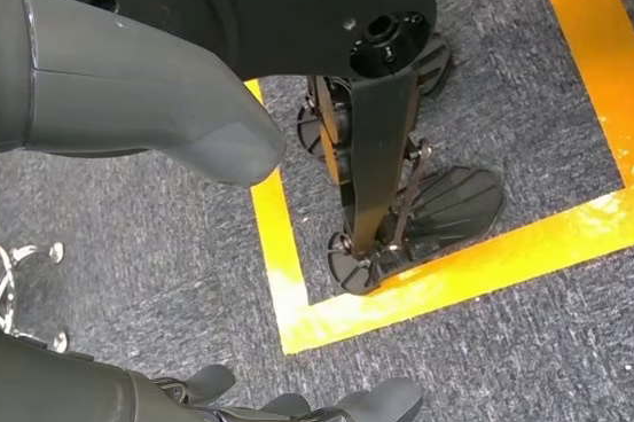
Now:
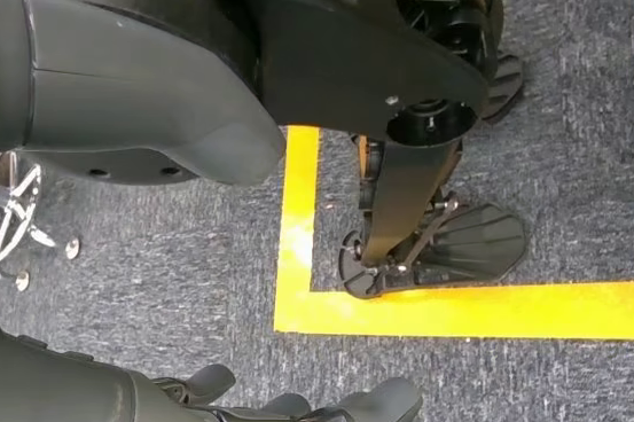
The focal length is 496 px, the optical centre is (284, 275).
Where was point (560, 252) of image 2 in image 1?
[536, 189]
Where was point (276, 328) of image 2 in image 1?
[287, 352]
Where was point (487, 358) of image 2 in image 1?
[502, 310]
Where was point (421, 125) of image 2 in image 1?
[380, 58]
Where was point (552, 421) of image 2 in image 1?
[584, 349]
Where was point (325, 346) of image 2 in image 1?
[340, 353]
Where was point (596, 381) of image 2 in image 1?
[613, 296]
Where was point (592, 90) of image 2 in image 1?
[513, 41]
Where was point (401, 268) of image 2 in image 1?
[393, 248]
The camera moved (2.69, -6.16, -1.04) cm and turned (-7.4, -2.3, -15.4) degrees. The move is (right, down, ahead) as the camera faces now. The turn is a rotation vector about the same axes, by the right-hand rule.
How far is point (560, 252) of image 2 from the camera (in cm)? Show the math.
In image 1: (536, 189)
Lens distortion: small
Without the rotation = (536, 189) rotated by (7.4, 2.3, 15.4) degrees = (591, 196)
Parallax in y = 196 − 252 = -56 px
Pixels from centre = 196 − 275 = -79 px
Depth = (focal length × move down − pixels from centre × move ahead) / parallax = (496 × (-6.16) − (-79) × (-1.04)) / (-56) = (-3055.36 − 82.16) / (-56) = -3137.52 / (-56) = 56.0 cm
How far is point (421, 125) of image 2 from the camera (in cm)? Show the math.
In image 1: (380, 58)
Lens distortion: small
Without the rotation = (380, 58) rotated by (7.4, 2.3, 15.4) degrees = (475, 14)
Parallax in y = 14 − 125 = -111 px
Pixels from centre = 14 − 275 = -261 px
Depth = (focal length × move down − pixels from centre × move ahead) / parallax = (496 × (-6.16) − (-261) × (-1.04)) / (-111) = (-3055.36 − 271.44) / (-111) = -3326.8 / (-111) = 30.0 cm
